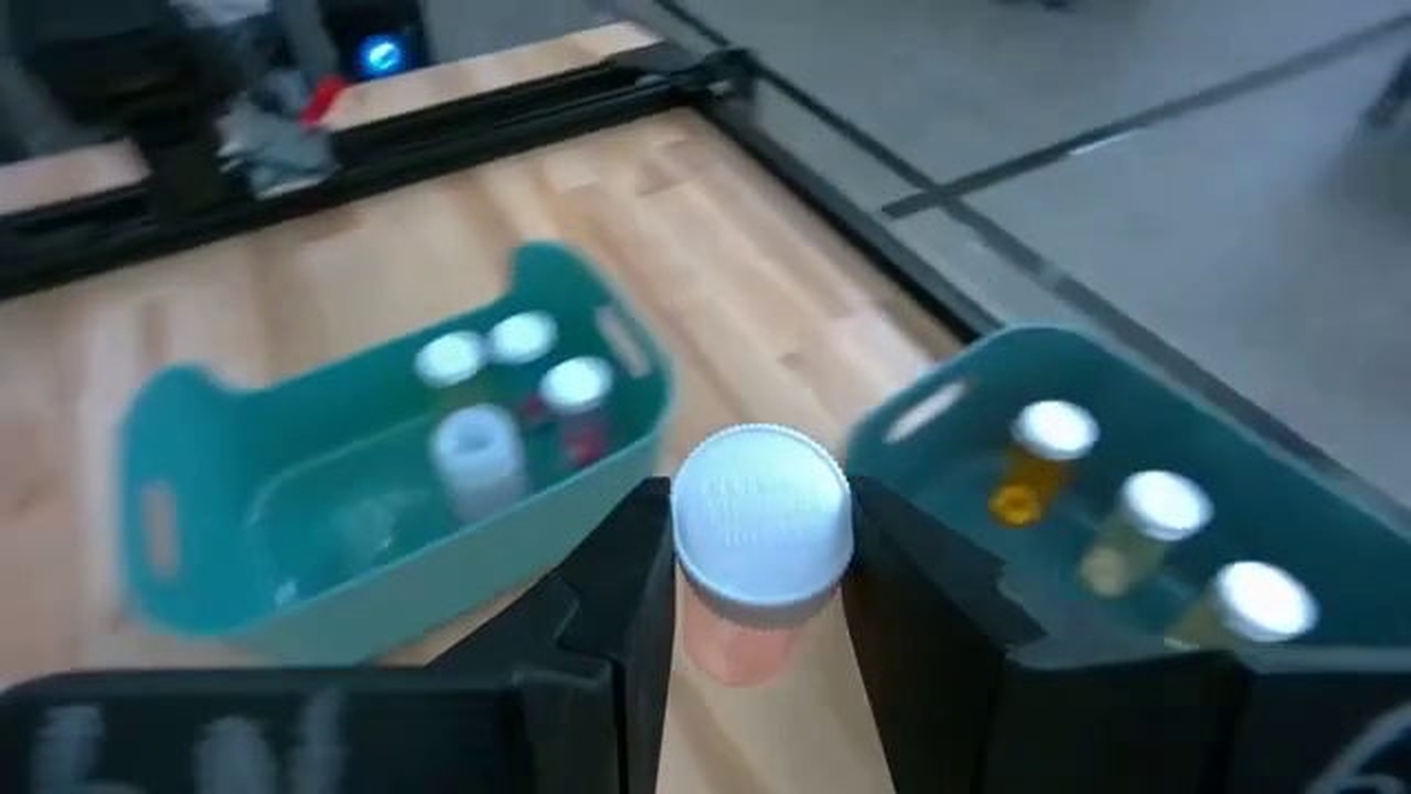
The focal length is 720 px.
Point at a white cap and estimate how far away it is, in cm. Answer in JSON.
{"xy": [761, 499], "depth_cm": 9.6}
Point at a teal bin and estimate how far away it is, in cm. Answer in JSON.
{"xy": [272, 470], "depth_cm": 34.4}
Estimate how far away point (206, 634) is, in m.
0.220
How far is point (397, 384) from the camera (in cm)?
35.7
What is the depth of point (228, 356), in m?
0.411
